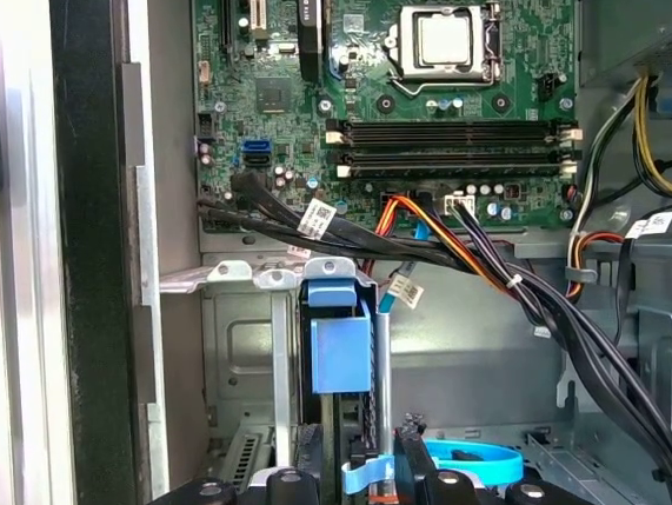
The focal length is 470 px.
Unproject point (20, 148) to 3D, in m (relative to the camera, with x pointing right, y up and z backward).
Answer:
(-0.209, 0.069, -0.305)

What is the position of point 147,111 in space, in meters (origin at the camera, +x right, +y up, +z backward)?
(-0.059, 0.045, -0.147)

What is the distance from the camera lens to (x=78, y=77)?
13.7cm

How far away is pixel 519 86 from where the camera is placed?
302 millimetres

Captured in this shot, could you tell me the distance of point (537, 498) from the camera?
98mm

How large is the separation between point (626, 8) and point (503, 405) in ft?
0.85

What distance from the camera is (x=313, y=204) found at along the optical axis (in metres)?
0.23

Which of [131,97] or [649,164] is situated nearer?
[131,97]

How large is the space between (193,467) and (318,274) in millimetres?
167

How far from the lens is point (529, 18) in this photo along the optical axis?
301 mm

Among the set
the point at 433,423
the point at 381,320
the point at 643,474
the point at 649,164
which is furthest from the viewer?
the point at 433,423

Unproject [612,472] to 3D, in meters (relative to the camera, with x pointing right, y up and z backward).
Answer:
(0.167, -0.133, -0.276)

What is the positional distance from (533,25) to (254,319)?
265 mm

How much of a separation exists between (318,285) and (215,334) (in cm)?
17.8

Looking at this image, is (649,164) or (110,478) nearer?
(110,478)

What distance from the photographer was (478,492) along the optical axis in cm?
10.4

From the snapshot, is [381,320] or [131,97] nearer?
[131,97]

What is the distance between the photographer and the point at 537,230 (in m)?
0.31

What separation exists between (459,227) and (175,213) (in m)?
0.17

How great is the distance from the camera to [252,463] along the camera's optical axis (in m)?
0.26

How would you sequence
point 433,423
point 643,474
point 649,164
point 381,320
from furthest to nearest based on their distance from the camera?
point 433,423 → point 649,164 → point 643,474 → point 381,320

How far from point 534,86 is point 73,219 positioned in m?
0.28

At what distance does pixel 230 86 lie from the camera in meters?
0.29
